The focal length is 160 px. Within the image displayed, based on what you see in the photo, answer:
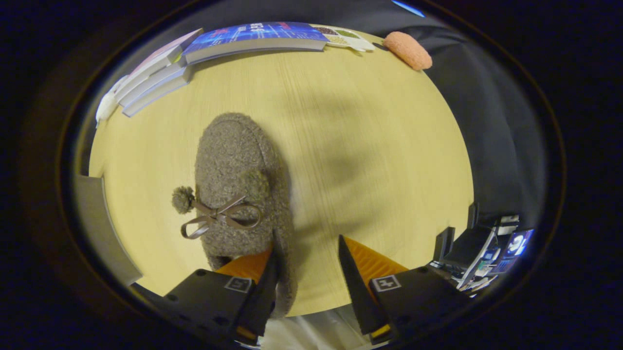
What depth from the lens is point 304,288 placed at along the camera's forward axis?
0.566 ft

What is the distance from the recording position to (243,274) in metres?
0.074

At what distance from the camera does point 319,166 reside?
189mm

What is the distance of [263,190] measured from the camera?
0.114m

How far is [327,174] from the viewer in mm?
191

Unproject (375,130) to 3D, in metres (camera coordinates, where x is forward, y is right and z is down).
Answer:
(0.213, 0.087, -0.086)

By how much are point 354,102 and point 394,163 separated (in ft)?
0.399

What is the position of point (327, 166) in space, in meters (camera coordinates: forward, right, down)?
(0.191, 0.015, -0.021)

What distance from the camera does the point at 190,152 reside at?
0.498ft

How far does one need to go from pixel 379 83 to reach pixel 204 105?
0.303 metres

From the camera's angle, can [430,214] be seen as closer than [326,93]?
No

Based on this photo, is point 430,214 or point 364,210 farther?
point 430,214

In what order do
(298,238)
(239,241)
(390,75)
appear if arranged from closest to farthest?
(239,241) < (298,238) < (390,75)

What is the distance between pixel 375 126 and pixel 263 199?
195 millimetres

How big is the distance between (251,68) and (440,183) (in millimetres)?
417

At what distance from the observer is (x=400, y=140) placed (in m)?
0.224

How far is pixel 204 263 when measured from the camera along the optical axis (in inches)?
5.57

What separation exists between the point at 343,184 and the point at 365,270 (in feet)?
0.416

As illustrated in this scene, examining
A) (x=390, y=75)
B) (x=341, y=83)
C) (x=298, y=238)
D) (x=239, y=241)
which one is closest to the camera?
(x=239, y=241)

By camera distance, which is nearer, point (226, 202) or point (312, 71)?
point (226, 202)

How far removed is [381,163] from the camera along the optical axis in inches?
8.28

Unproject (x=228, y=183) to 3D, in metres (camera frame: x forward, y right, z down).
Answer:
(0.110, -0.067, 0.001)

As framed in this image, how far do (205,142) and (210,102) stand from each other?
4.76 inches
